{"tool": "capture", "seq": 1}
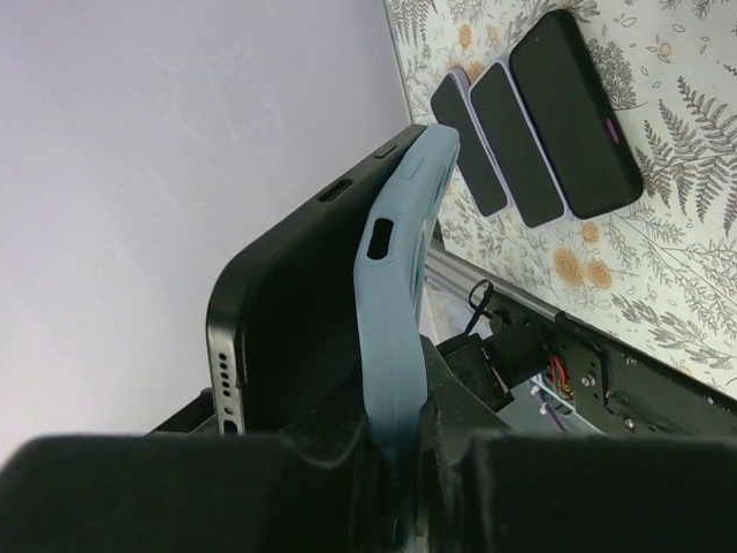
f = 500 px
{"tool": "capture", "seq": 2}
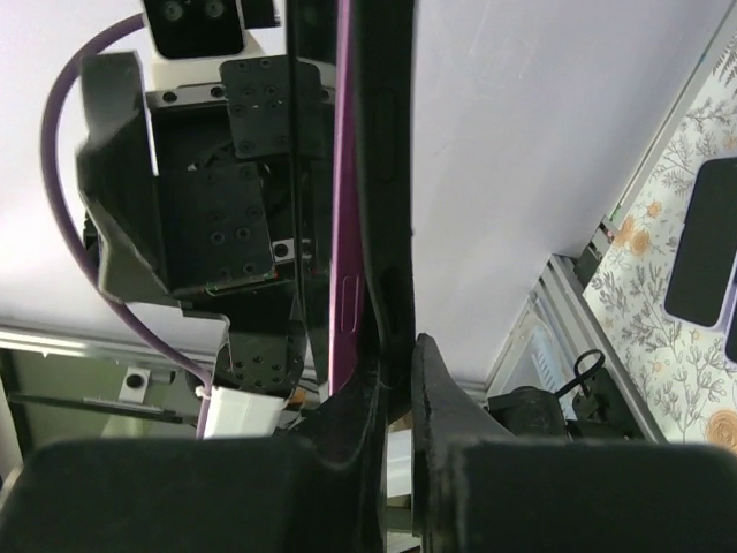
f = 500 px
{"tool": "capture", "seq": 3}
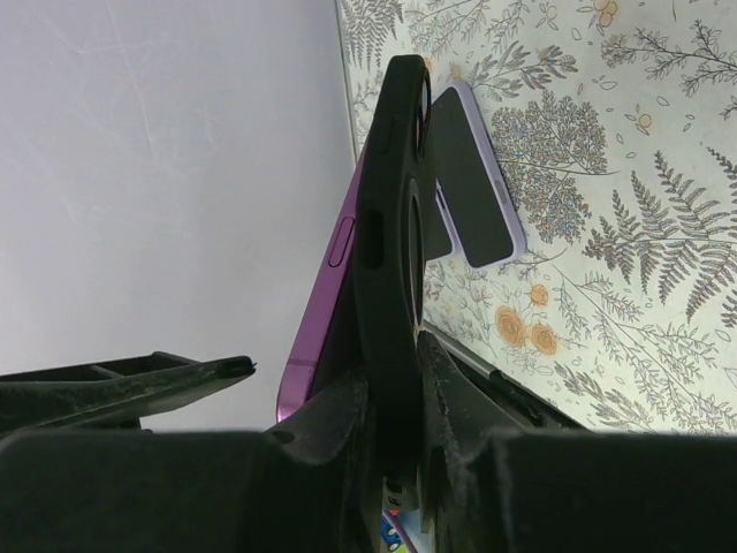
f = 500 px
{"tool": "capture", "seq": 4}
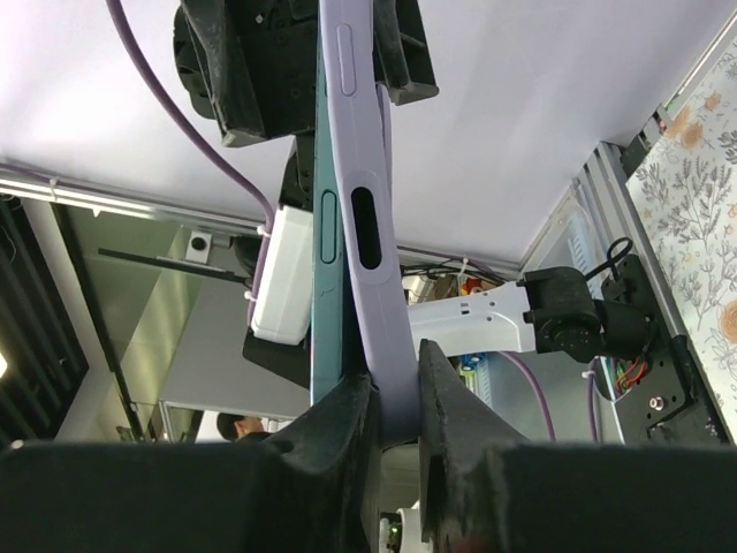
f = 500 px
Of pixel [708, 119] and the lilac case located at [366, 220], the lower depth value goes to the lilac case located at [366, 220].
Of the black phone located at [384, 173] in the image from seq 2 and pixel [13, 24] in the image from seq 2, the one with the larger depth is pixel [13, 24] in the image from seq 2.
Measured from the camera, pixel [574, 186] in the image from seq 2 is 64.9 centimetres away.
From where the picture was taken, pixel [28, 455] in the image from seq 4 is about 3.5 centimetres away.
